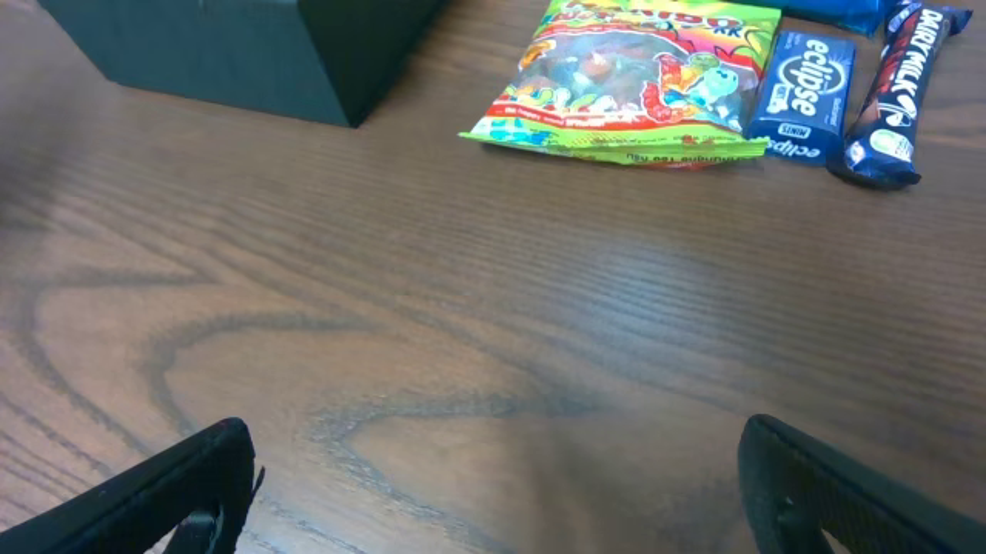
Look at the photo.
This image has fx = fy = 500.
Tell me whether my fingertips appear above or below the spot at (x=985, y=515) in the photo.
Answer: In the photo, the fingertips are above the spot at (x=985, y=515).
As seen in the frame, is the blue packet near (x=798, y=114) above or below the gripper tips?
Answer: The blue packet near (x=798, y=114) appears above the gripper tips in the frame.
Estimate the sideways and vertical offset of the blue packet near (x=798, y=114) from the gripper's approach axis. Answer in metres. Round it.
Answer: The sideways and vertical offset from the gripper's axis to the blue packet near (x=798, y=114) is 0.14 metres right and 0.04 metres up.
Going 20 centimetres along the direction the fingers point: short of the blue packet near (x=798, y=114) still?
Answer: Nope.
